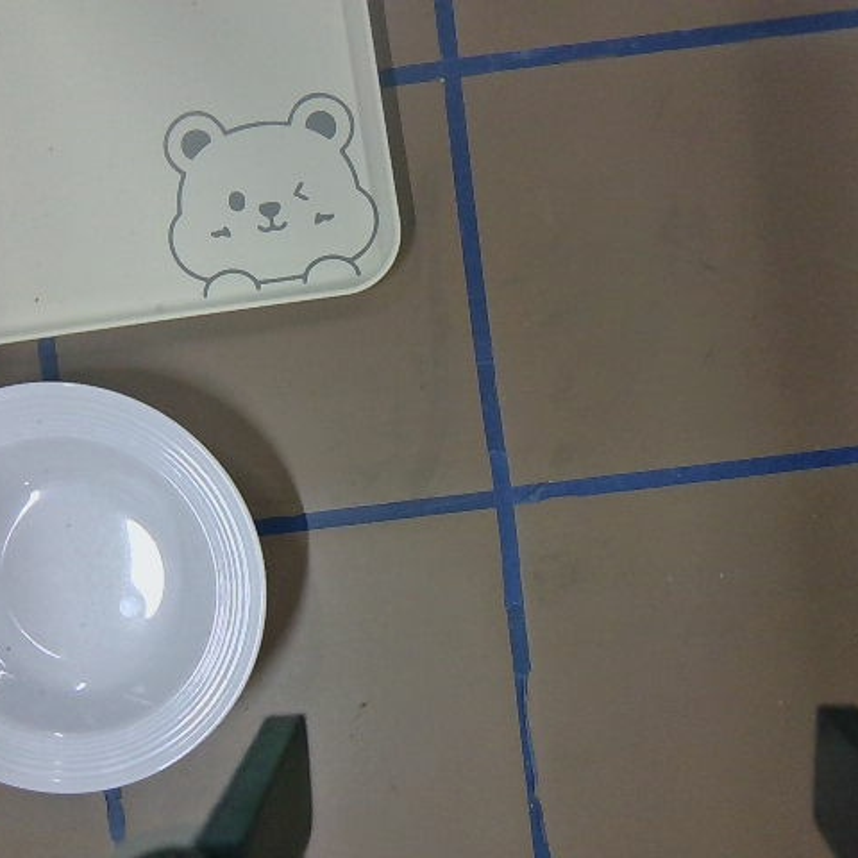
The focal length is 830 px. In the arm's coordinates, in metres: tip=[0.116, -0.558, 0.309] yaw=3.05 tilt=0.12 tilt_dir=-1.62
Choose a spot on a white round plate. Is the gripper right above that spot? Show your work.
White round plate: pixel (92, 572)
Where the gripper would land: (522, 532)
Gap right in the picture ≈ -0.245 m
Gap up in the picture ≈ -0.016 m
Picture right, in the arm's axes = (cos(yaw), sin(yaw)) = (cos(3.05), sin(3.05)) = (-0.996, 0.091)
Picture up, in the arm's axes = (-sin(yaw), cos(yaw)) = (-0.091, -0.996)
Move = gap right × picture right + gap up × picture up = -0.245 × (-0.996, 0.091) + (-0.016) × (-0.091, -0.996) = (0.245, -0.006) m
New position = tip + move = (0.116, -0.558) + (0.245, -0.006) = (0.361, -0.564) m
Distance to move = √(0.245² + (-0.006)²) = 0.245 m
Lined up (within 0.02 m)? 0.245 ≥ 0.02, so no
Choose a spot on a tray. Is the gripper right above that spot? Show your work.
Tray: pixel (140, 159)
Where the gripper would land: (522, 532)
Gap right in the picture ≈ -0.205 m
Gap up in the picture ≈ 0.213 m
Picture right, in the arm's axes = (cos(yaw), sin(yaw)) = (cos(3.05), sin(3.05)) = (-0.996, 0.091)
Picture up, in the arm's axes = (-sin(yaw), cos(yaw)) = (-0.091, -0.996)
Move = gap right × picture right + gap up × picture up = -0.205 × (-0.996, 0.091) + 0.213 × (-0.091, -0.996) = (0.185, -0.231) m
New position = tip + move = (0.116, -0.558) + (0.185, -0.231) = (0.301, -0.789) m
Distance to move = √(0.185² + (-0.231)²) = 0.296 m
Lined up (within 0.02 m)? 0.296 ≥ 0.02, so no
